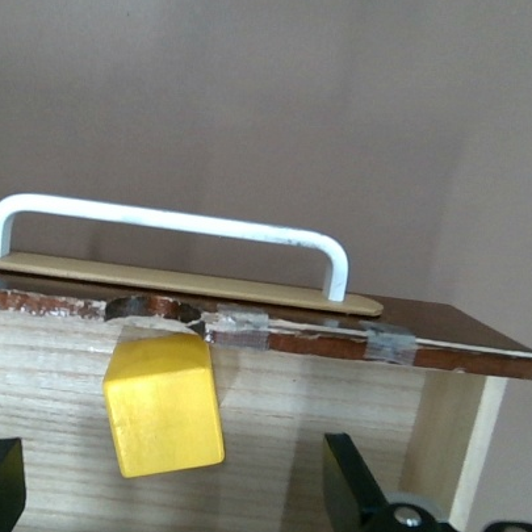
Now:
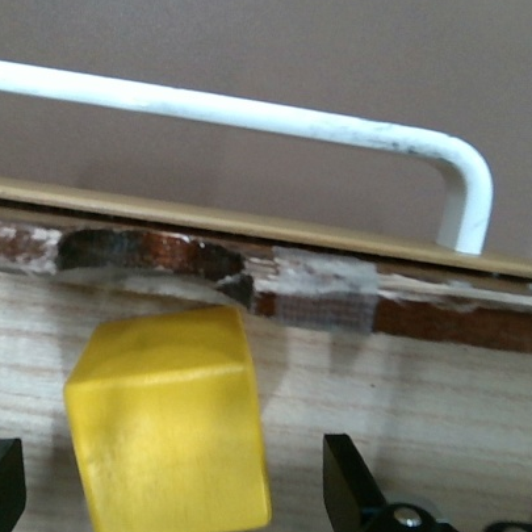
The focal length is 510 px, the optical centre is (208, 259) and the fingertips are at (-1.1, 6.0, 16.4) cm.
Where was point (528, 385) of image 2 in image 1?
[395, 378]
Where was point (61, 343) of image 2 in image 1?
[92, 357]
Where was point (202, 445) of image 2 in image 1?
[182, 415]
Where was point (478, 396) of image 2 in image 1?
[363, 386]
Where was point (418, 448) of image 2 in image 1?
[326, 421]
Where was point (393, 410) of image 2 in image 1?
[308, 396]
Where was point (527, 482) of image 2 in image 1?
[399, 442]
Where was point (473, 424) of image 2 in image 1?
[361, 404]
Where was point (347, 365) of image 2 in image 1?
[277, 368]
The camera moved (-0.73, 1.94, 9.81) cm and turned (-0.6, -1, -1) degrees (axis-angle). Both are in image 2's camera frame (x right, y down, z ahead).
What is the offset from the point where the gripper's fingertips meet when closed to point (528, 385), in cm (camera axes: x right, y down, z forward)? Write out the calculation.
Same point in image 1: (395, 378)
Lens distortion: small
Corrected for the turn = (395, 378) rotated by (0.6, 1, 1) degrees = (403, 376)
Disparity in x = 403 - 528 = -125 px
Pixels from centre = 403 - 208 = 195 px
Depth = (focal length · move right - pixels from centre · move ahead) / disparity = (510 · (-0.73) - 195 · 9.81) / (-125) = (-372.3 - 1912.95) / (-125) = -2285.25 / (-125) = 18.3 cm
Right of the camera ≈ 11.7 cm
Down from the camera ≈ 4.6 cm
From the fingertips = (right, down, depth) - fingertips = (11.7, 4.6, 18.3) - (-1.1, 6.0, 16.4) = (12.8, -1.4, 1.9) cm
If I closed now, would that point be between the fingertips? no
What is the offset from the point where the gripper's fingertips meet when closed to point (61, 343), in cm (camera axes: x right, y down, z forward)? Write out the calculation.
Same point in image 1: (92, 357)
Lens distortion: small
Corrected for the turn = (92, 357) rotated by (0.6, 1, 1) degrees = (100, 349)
Disparity in x = 100 - 61 = 39 px
Pixels from centre = 100 - 208 = -108 px
Depth = (focal length · move right - pixels from centre · move ahead) / disparity = (510 · (-0.73) - (-108) · 9.81) / 39 = (-372.3 - (-1059.48)) / 39 = 687.18 / 39 = 17.6 cm
Right of the camera = (x - centre x) · depth / focal length = (61 - 208) · 17.6 / 510 = -5.1 cm
Down from the camera = (y - centre y) · depth / focal length = (343 - 259) · 17.6 / 510 = 2.9 cm
From the fingertips = (right, down, depth) - fingertips = (-5.1, 2.9, 17.6) - (-1.1, 6.0, 16.4) = (-4.0, -3.1, 1.2) cm
If I closed now, would that point be between the fingertips? no
